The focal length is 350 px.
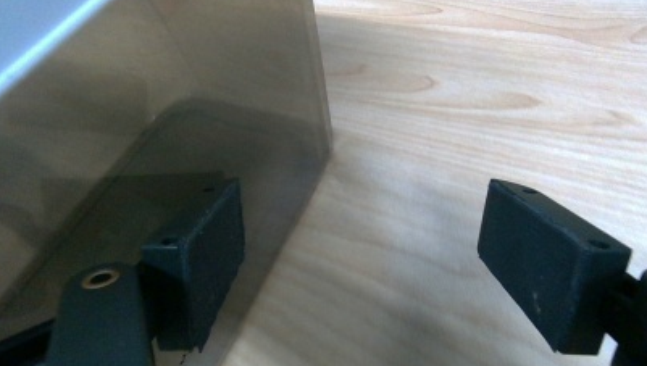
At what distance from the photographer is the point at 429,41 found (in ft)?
0.677

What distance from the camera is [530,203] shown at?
0.268ft

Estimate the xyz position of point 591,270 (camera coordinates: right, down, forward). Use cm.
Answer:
(5.0, 1.6, 6.4)

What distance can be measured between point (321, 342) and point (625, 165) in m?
0.142

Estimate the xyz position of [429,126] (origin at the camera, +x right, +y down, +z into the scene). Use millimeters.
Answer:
(53, -28, 173)

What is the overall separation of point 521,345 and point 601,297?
0.062 meters

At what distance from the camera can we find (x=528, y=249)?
0.263ft

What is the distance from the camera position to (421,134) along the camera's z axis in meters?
0.172

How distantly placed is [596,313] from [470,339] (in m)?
0.061

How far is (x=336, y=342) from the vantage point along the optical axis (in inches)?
5.10

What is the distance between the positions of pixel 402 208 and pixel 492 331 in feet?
0.188

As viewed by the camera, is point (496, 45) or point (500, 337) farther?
point (496, 45)

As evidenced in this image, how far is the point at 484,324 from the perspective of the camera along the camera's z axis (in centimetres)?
12.2

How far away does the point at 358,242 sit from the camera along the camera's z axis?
14.9cm

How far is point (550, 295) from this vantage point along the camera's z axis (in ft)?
0.239

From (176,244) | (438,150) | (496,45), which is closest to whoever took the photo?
(176,244)

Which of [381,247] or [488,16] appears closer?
[381,247]

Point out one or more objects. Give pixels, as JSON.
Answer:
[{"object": "wall", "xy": [147, 95]}]
